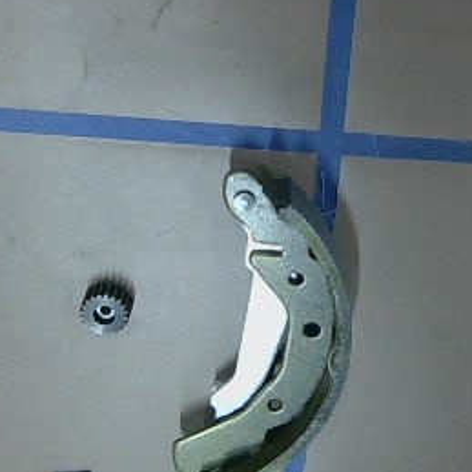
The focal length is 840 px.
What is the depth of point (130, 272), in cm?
37.2
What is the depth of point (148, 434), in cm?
40.6
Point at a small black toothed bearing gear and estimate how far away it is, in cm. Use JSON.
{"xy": [108, 297], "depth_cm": 36.4}
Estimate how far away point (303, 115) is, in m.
0.347
